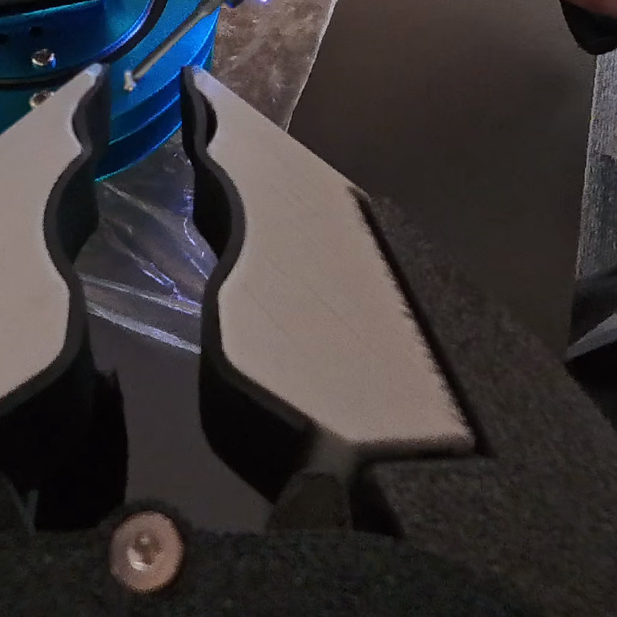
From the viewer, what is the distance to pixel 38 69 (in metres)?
0.151

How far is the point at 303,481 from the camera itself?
6.8cm

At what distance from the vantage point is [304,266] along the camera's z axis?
0.087m

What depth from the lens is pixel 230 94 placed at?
0.115 metres

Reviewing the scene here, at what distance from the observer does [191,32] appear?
16.7cm

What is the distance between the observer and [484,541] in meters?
0.068

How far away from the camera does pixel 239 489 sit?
0.207 metres

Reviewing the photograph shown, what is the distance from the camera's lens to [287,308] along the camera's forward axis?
0.269ft

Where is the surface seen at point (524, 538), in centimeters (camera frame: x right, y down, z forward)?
(1.7, 1.8, 6.9)

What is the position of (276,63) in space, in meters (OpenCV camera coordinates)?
(-0.013, -0.103, 0.261)

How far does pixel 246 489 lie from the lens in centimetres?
20.7
